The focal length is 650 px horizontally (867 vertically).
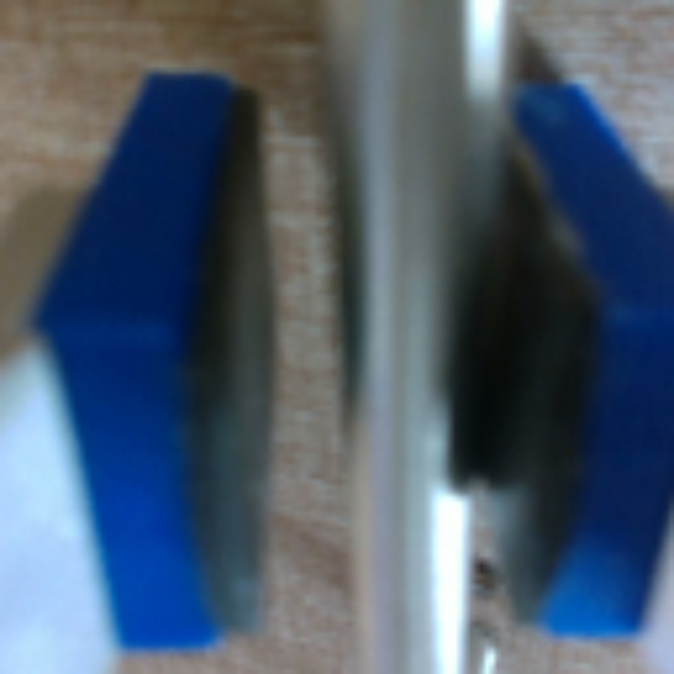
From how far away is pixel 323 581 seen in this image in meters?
0.11

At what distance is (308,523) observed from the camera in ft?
0.34

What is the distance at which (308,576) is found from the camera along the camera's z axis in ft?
0.36
